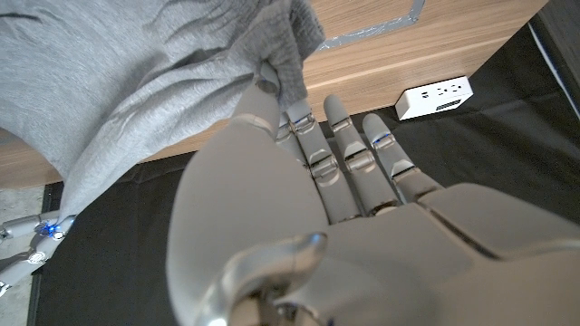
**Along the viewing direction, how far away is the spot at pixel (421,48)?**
Roughly 37.2 cm from the viewpoint.

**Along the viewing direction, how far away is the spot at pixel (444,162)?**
Roughly 50.7 cm from the viewpoint.

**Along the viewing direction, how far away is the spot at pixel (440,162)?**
Roughly 50.8 cm from the viewpoint.

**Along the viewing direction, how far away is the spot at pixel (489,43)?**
Roughly 38.4 cm from the viewpoint.

